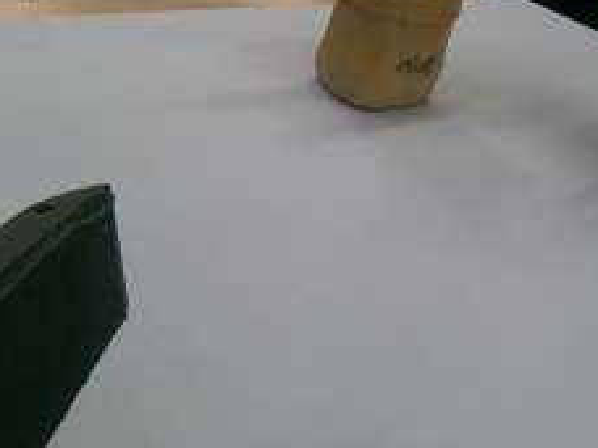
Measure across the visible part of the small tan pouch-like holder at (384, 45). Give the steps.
Actual size: about 7.2 cm
Edges: (331, 18), (441, 54)
Size in the image = sqrt((441 - 331)^2 + (54 - 18)^2) = 116 px
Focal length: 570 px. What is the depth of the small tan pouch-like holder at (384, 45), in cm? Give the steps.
Distance = focal length * actual size / size in the image = 570 * 7.2 / 116 = 35.4 cm
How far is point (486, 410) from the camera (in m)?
0.195
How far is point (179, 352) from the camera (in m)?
0.188
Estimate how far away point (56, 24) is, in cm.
37.4
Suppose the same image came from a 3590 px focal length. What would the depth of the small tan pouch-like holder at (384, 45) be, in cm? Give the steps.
Distance = focal length * actual size / size in the image = 3590 * 7.2 / 116 = 222.8 cm
